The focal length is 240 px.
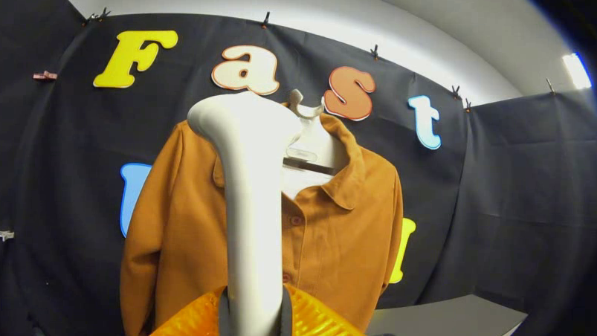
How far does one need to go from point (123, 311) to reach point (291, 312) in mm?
324

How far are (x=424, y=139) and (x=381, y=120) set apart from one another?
0.751 feet

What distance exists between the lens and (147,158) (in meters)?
0.61

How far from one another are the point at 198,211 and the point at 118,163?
1.601 ft

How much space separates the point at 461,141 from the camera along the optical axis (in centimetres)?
102.3

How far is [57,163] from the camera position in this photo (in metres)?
0.49

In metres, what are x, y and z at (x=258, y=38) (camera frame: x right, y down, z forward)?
(-0.130, -0.576, 0.805)

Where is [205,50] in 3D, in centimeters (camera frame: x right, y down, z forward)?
(-30.8, -49.1, 72.7)

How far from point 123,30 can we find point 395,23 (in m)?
1.40

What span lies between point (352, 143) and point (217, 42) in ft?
2.35

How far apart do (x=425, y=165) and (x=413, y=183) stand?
4.46 inches

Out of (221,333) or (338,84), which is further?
(338,84)

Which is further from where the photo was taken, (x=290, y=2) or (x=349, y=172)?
(x=290, y=2)

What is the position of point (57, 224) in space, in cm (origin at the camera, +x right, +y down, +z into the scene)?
(-75.1, 19.4, 46.2)

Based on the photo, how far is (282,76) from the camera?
796 mm

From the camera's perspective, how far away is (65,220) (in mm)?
475

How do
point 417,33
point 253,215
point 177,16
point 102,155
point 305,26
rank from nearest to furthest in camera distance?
point 253,215 → point 102,155 → point 177,16 → point 305,26 → point 417,33

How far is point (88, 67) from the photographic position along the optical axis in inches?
22.31

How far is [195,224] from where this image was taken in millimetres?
288

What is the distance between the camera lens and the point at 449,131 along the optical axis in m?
1.00

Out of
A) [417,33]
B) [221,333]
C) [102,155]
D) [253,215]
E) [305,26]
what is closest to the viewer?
[221,333]

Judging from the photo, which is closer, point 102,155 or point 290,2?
point 102,155

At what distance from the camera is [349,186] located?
35.7cm
